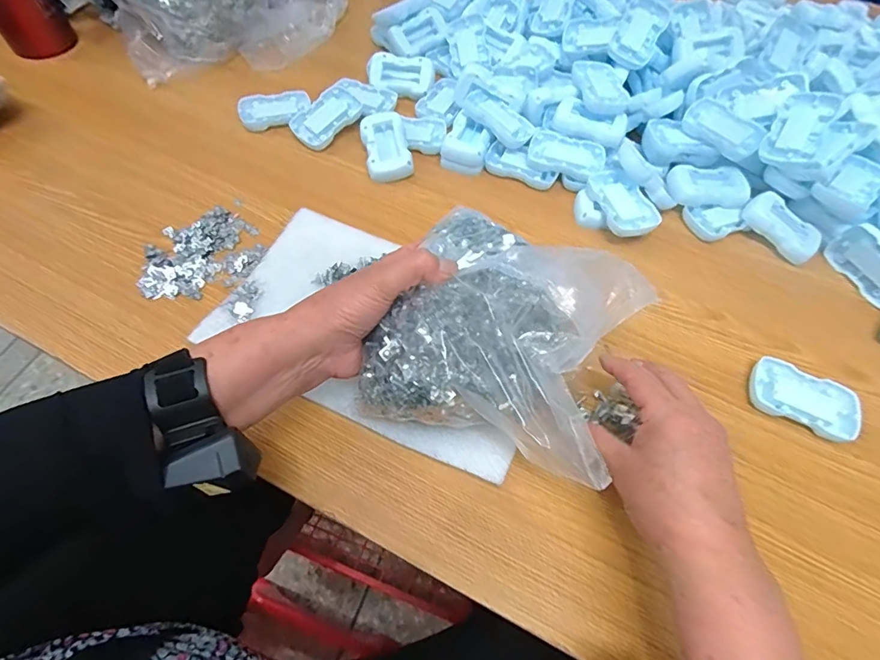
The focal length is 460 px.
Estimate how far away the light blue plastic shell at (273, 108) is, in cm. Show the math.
Edge pixels: (238, 115), (311, 104)
Actual size: about 9.4 cm
Apparent size = sqrt((311 - 238)^2 + (115 - 104)^2) = 74 px
Distance from the camera = focal length * actual size / apparent size = 460 * 9.4 / 74 = 58.4 cm
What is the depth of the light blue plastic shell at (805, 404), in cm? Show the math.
Edge pixels: (749, 377), (862, 423)
Actual size: about 11.1 cm
Apparent size = sqrt((862 - 749)^2 + (423 - 377)^2) = 122 px
Distance from the camera = focal length * actual size / apparent size = 460 * 11.1 / 122 = 41.9 cm
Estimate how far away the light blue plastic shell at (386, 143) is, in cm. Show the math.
Edge pixels: (379, 112), (393, 182)
Actual size: about 8.5 cm
Apparent size = sqrt((393 - 379)^2 + (182 - 112)^2) = 71 px
Distance from the camera = focal length * actual size / apparent size = 460 * 8.5 / 71 = 55.1 cm
